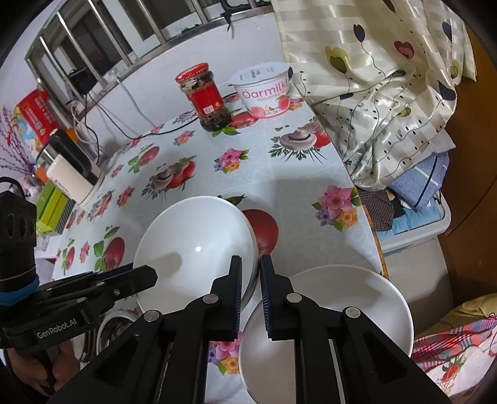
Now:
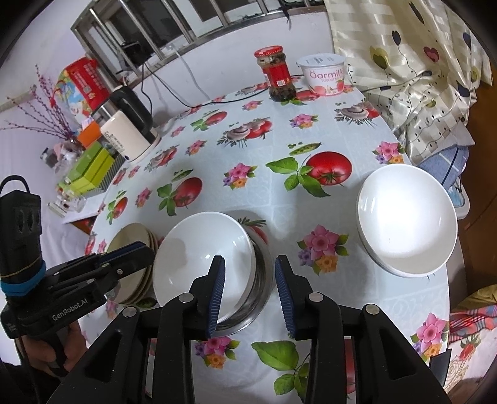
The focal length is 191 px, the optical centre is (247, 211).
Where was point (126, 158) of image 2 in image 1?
[74, 201]
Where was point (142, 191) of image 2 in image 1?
[84, 245]
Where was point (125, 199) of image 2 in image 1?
[73, 249]
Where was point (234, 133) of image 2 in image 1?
[158, 179]
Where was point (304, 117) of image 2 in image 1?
[232, 153]
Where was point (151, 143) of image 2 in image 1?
[94, 184]
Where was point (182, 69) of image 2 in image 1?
[123, 96]
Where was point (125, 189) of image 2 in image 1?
[74, 237]
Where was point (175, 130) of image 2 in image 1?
[115, 169]
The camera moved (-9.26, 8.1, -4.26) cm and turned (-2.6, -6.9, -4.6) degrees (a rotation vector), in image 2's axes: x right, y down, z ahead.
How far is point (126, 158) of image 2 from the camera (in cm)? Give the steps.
In image 1: (74, 201)
Lens distortion: too large to triangulate
Depth by eye ≈ 52.3 cm
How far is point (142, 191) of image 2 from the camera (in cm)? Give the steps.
In image 1: (84, 245)
Lens distortion: too large to triangulate
Depth by eye ≈ 41.3 cm
